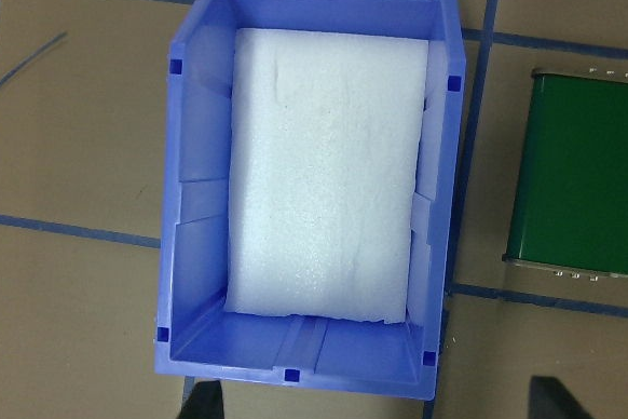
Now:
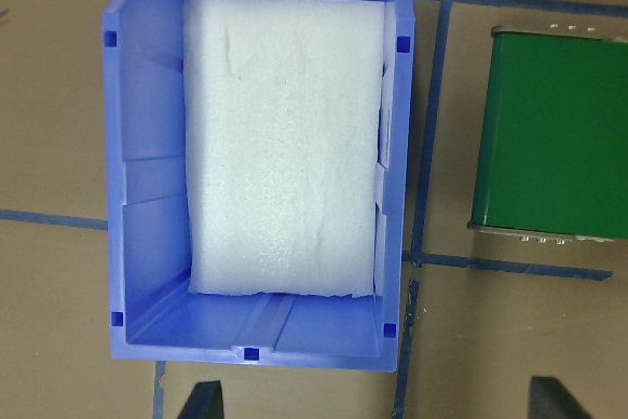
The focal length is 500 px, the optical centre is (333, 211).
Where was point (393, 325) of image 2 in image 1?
[432, 353]
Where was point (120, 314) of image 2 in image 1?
[165, 330]
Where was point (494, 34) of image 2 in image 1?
[535, 75]
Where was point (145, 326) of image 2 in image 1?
[186, 343]
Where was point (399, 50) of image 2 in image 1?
[450, 88]
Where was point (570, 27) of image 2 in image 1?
[608, 72]
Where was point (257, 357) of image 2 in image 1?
[297, 379]
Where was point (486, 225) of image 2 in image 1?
[521, 258]
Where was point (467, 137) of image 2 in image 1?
[502, 172]
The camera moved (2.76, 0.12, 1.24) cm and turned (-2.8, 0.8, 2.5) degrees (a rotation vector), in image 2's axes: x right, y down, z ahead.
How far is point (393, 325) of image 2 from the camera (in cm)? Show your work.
In image 1: (432, 353)
Lens distortion: small
With the camera's turn undone = (432, 353) rotated by (2.8, -0.8, -2.5) degrees = (429, 322)
Shift in x = 429 − 393 = 36 px
Pixels from centre = 429 − 333 = 96 px
Depth = (focal length × move right − pixels from centre × move ahead) / shift = (500 × 2.76 − 96 × 1.24) / 36 = (1380 − 119.04) / 36 = 1260.96 / 36 = 35.0 cm
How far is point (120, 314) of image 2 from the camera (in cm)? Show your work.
In image 1: (165, 330)
Lens distortion: small
With the camera's turn undone = (165, 330) rotated by (2.8, -0.8, -2.5) degrees = (164, 312)
Shift in x = 164 − 120 = 44 px
Pixels from centre = 164 − 333 = -169 px
Depth = (focal length × move right − pixels from centre × move ahead) / shift = (500 × 2.76 − (-169) × 1.24) / 44 = (1380 − (-209.56)) / 44 = 1589.56 / 44 = 36.1 cm
